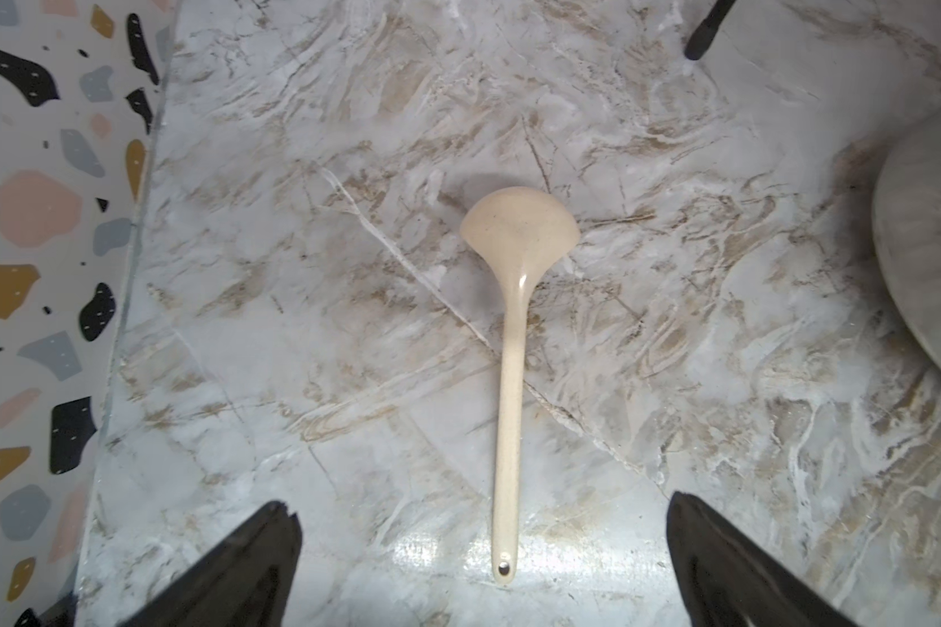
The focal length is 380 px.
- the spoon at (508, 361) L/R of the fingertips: right
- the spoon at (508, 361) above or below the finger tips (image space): above
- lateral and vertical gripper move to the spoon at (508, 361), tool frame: right 18 millimeters; down 67 millimeters
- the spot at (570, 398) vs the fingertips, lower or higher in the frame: higher
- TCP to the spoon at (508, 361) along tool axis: 159 millimeters
